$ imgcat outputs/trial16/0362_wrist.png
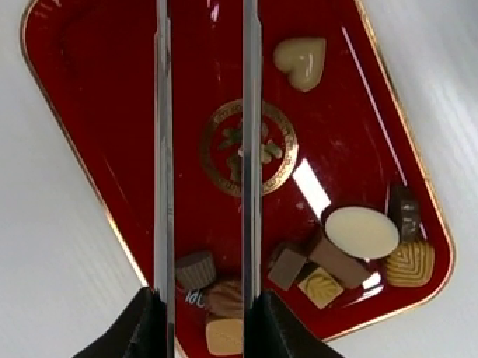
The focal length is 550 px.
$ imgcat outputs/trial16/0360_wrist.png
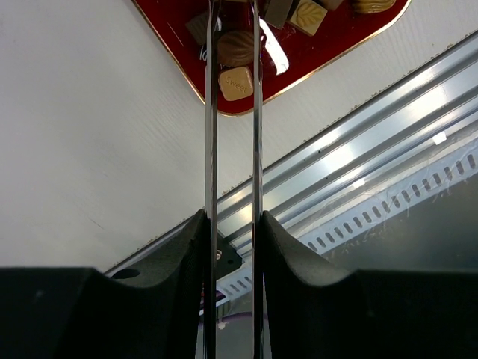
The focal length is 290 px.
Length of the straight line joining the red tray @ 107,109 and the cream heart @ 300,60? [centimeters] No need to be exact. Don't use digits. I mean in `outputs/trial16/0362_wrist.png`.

eleven centimetres

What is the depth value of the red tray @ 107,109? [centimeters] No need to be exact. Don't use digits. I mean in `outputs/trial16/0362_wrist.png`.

thirty-one centimetres

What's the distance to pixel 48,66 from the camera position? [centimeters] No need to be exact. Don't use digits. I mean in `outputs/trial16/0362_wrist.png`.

thirty centimetres

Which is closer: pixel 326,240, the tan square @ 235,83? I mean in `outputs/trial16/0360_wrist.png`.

the tan square @ 235,83

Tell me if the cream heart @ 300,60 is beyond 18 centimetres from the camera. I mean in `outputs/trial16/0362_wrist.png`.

yes

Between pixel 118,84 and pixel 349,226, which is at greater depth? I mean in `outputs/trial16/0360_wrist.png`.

pixel 349,226

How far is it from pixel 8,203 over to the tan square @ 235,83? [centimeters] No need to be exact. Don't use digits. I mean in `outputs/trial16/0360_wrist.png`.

twenty-six centimetres

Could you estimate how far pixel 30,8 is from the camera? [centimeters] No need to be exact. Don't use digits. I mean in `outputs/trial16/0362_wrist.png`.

twenty-nine centimetres

